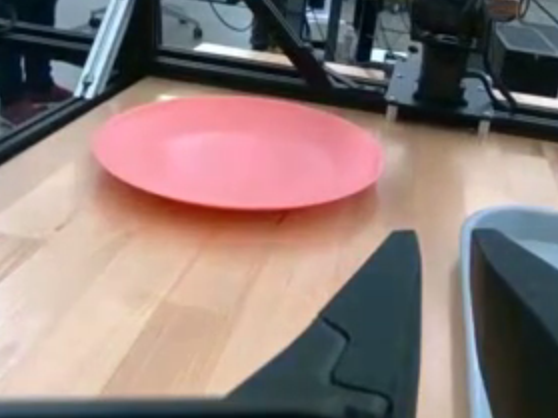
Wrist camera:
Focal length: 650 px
<question>Which of pixel (177, 359) and pixel (193, 289) is at the front, depth-wise? Use a full sentence.</question>
<answer>Of pixel (177, 359) and pixel (193, 289), the camera is closer to pixel (177, 359).</answer>
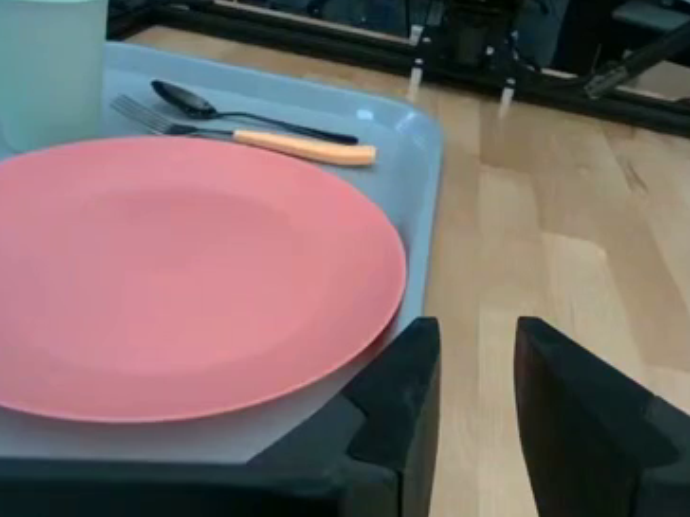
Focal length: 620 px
<question>Which of pixel (0, 89) and pixel (266, 330) is at the front, depth-wise? Use a full sentence.</question>
<answer>Of pixel (0, 89) and pixel (266, 330), the camera is closer to pixel (266, 330).</answer>
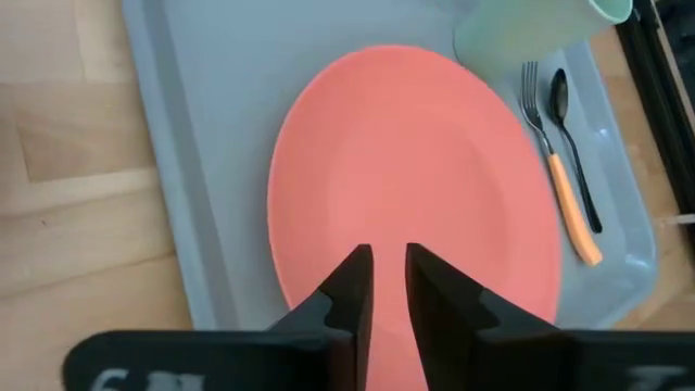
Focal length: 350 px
<question>Which of pixel (201, 158) and pixel (327, 112) is at the front, depth-wise? Use a full sentence.</question>
<answer>Of pixel (201, 158) and pixel (327, 112), the camera is closer to pixel (201, 158).</answer>
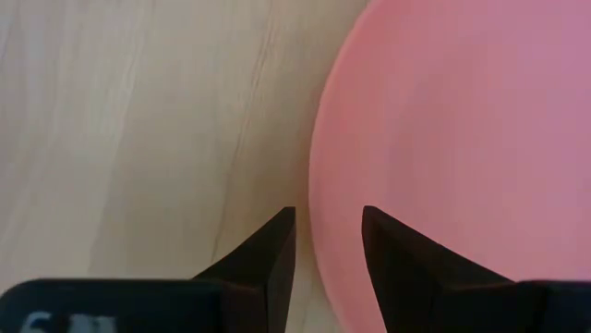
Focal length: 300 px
<question>Which of pixel (283, 240) and pixel (303, 260) is at the front, depth-wise? Use a full sentence.</question>
<answer>Of pixel (283, 240) and pixel (303, 260), the camera is closer to pixel (283, 240).</answer>
